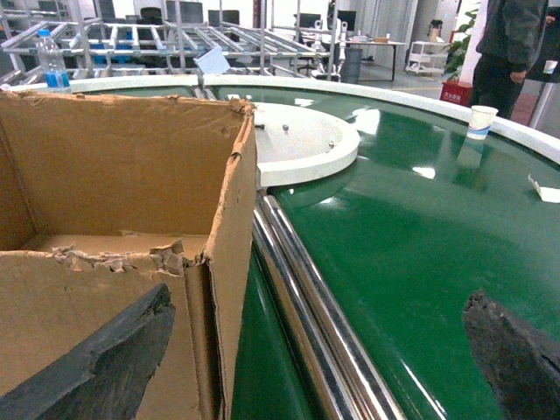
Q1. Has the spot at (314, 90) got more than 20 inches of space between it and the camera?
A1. yes

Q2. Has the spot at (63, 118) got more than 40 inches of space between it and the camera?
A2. no

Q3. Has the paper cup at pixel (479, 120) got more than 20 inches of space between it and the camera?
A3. yes

